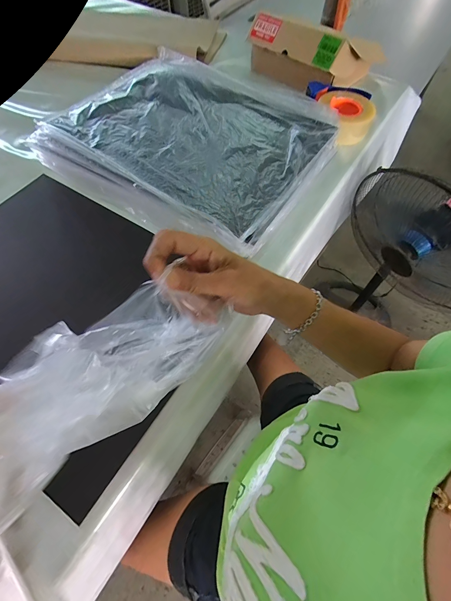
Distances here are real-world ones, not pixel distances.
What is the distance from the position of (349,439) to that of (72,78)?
1.090 metres

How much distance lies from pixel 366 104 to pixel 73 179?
0.658m

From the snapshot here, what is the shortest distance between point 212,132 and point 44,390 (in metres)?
0.615

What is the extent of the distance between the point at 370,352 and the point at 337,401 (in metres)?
0.104

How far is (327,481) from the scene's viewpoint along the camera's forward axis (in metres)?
0.218

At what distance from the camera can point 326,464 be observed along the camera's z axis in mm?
229

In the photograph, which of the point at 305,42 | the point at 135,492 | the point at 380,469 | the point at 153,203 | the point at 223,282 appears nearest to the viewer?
the point at 380,469

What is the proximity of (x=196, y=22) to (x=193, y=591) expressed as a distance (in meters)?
1.533

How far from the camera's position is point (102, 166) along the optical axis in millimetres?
551

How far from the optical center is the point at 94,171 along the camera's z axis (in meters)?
0.558

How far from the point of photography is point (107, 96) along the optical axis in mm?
689

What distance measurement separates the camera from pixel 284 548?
202mm

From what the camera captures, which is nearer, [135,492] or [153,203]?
[135,492]

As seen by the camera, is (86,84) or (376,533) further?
(86,84)

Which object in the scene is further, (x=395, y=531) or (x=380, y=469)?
(x=380, y=469)

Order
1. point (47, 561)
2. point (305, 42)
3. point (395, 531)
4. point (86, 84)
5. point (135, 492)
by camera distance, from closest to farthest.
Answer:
point (395, 531) → point (47, 561) → point (135, 492) → point (305, 42) → point (86, 84)

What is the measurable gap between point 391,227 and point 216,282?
709 mm

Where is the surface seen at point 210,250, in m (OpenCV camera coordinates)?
(-0.012, -0.042, 0.244)

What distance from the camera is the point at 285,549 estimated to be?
0.662 feet

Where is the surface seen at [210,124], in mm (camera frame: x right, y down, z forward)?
(-32, -385, 640)

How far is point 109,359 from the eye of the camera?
0.262 metres

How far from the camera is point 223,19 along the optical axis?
1691 mm

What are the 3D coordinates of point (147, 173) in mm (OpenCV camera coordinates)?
(-147, -239, 550)
